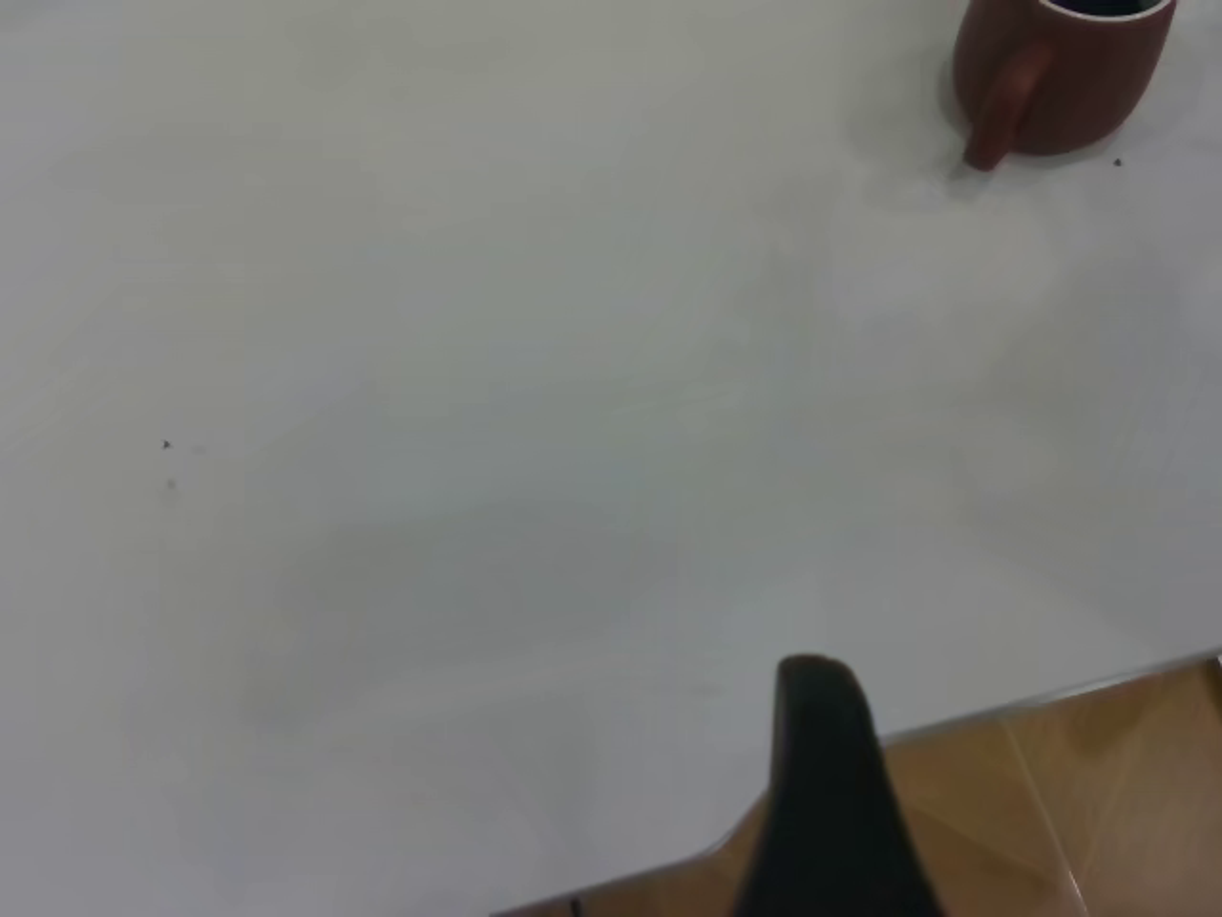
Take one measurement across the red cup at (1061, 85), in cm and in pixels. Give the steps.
True size ≈ 9.1 cm
Opposite edges: (953, 85), (1148, 85)
Size in pixels = 1148 - 953 = 195 px
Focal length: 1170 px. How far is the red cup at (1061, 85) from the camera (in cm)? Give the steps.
Distance from the camera = focal length * true size / size in pixels = 1170 * 9.1 / 195 = 54.6 cm
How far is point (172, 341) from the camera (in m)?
0.56
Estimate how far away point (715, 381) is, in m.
0.55
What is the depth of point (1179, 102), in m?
0.61
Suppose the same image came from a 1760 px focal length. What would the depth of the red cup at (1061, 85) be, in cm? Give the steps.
Distance from the camera = focal length * true size / size in pixels = 1760 * 9.1 / 195 = 82.1 cm
